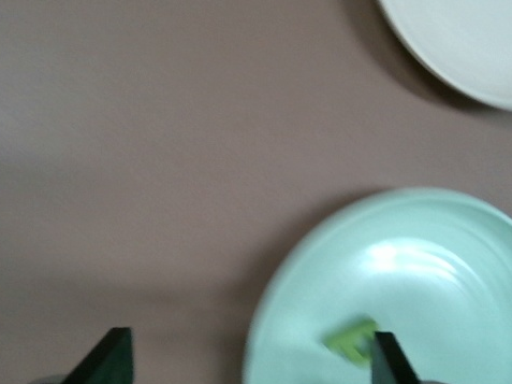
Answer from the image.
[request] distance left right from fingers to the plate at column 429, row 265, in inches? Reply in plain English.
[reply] The TCP must translate sideways to align with the plate at column 429, row 265, by 4.0 in right.
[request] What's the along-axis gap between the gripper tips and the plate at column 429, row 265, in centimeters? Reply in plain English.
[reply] The forward offset of the plate at column 429, row 265 from the gripper's fingertips along the gripper's pointing direction is 8.7 cm.
